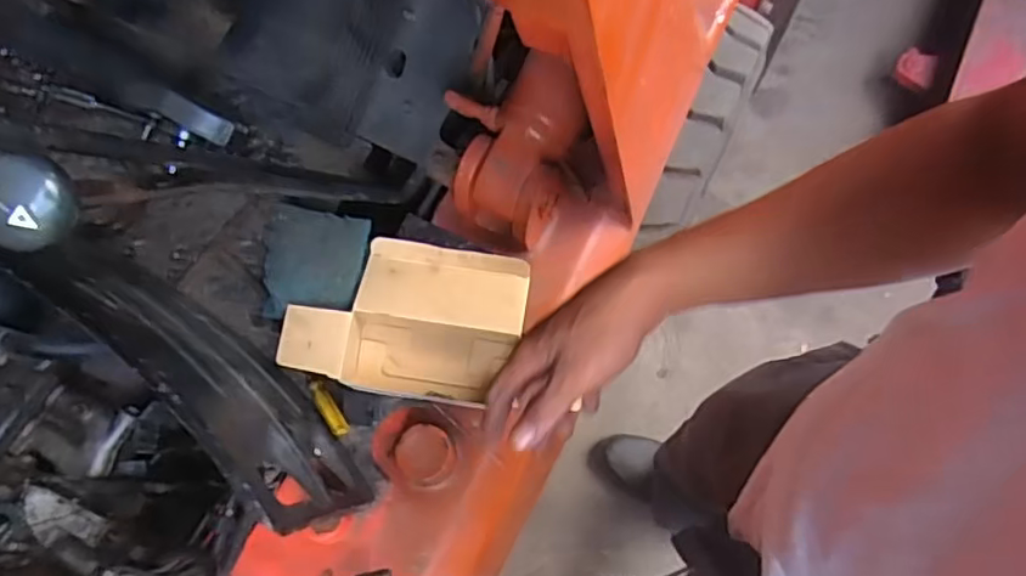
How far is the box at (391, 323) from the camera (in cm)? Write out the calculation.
Endpoints: (288, 305), (517, 342)
Actual size ≈ 24.7 cm
Apparent size = √((517 − 288)² + (342 − 305)²) = 232 px
Focal length ≈ 720 px
Depth = focal length × actual size ÷ apparent size = 720 × 24.7 ÷ 232 = 76.7 cm
